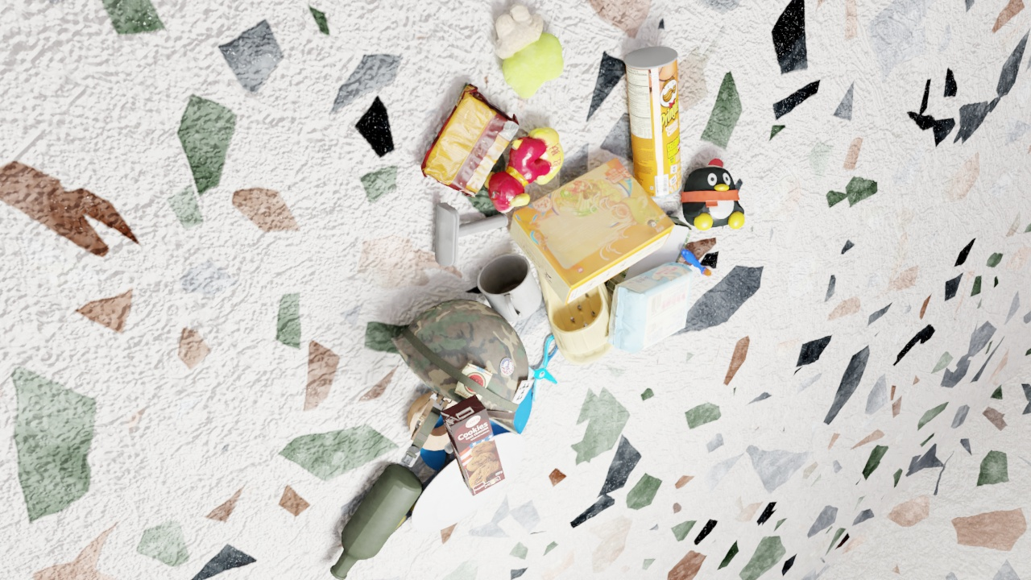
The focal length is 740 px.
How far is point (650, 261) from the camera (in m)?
1.25
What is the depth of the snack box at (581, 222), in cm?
109.9
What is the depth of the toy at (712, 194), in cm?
124.5
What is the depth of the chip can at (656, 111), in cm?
111.8
